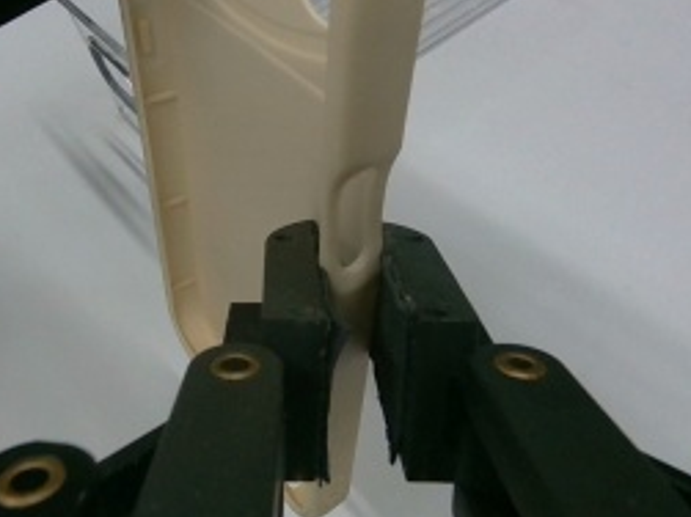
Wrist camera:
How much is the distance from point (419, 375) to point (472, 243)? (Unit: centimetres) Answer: It's about 17.2 cm.
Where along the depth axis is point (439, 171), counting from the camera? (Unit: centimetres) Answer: About 26.7 cm from the camera.
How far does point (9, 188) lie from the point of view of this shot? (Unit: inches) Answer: I'd estimate 11.4 in.
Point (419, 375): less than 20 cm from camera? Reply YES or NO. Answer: YES
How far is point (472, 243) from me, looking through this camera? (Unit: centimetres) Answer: 24.3 cm, roughly.
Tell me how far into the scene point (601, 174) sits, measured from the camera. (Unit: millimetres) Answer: Somewhere near 257 mm.
